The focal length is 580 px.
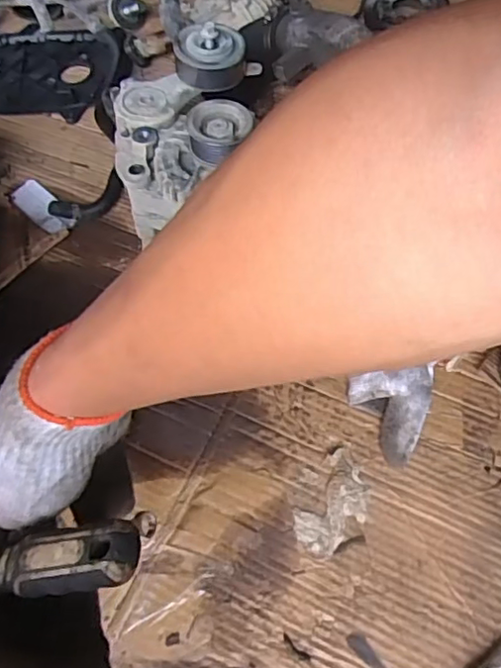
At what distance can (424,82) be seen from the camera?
12.8 cm

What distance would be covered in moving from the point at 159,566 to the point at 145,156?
36.1 centimetres

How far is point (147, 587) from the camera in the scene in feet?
1.65

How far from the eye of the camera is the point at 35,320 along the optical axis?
2.047 feet

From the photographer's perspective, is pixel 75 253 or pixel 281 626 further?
pixel 75 253

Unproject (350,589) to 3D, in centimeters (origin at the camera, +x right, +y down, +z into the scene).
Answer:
(8.2, 20.1, 48.9)

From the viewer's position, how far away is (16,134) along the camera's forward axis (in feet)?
2.42

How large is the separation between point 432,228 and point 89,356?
153 millimetres

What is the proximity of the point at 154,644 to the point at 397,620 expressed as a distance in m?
0.19

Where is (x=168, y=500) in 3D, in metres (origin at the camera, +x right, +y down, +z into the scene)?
(-0.067, 0.138, 0.529)

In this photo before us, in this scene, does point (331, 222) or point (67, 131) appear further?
point (67, 131)

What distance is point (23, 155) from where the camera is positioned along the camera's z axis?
720mm

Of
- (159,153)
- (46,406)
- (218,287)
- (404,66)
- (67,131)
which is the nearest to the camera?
(404,66)

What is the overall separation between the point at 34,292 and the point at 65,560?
39.3 centimetres

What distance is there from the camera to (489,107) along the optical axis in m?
0.12

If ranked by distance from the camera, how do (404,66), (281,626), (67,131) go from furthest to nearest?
1. (67,131)
2. (281,626)
3. (404,66)

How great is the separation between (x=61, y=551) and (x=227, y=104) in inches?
15.37

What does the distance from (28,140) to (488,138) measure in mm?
717

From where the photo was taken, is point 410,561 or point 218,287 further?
point 410,561

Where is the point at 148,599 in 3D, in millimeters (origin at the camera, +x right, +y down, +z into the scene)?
(-78, 206, 500)

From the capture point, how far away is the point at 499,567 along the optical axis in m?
0.48

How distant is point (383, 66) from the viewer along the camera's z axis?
134 mm

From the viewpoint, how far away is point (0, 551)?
12.84 inches
